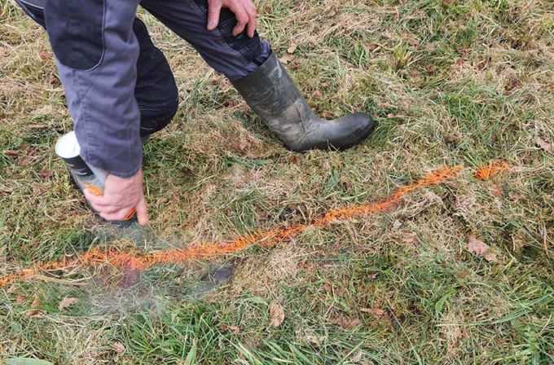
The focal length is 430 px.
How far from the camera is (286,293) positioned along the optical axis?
220cm

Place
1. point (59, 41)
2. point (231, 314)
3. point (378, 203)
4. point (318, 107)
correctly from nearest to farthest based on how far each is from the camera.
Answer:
point (59, 41), point (231, 314), point (378, 203), point (318, 107)

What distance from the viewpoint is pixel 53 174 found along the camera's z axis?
270 cm

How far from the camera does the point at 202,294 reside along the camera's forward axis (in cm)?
224

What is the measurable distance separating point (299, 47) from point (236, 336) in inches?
88.5

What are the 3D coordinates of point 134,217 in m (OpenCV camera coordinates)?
(-0.83, 0.20, 2.53)

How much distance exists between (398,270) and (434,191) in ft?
1.83

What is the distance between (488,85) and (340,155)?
1.16 metres

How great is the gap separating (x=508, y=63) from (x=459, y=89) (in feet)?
1.64

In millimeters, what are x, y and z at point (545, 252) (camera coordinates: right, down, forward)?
(1401, 364, 2268)

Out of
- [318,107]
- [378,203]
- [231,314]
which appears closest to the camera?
[231,314]

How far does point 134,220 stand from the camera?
8.21 feet

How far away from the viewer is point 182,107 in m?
3.06

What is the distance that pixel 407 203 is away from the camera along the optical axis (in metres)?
2.46

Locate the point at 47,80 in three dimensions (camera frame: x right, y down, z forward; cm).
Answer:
(-171, -76, 324)

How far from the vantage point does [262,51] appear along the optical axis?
2375 millimetres

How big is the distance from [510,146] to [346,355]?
1676 millimetres

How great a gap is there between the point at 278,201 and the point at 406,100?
1168 mm

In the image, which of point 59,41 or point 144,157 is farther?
point 144,157

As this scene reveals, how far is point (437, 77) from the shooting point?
10.1ft

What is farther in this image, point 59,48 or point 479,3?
point 479,3

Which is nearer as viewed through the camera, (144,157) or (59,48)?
(59,48)

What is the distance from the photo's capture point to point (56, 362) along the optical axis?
6.73 feet
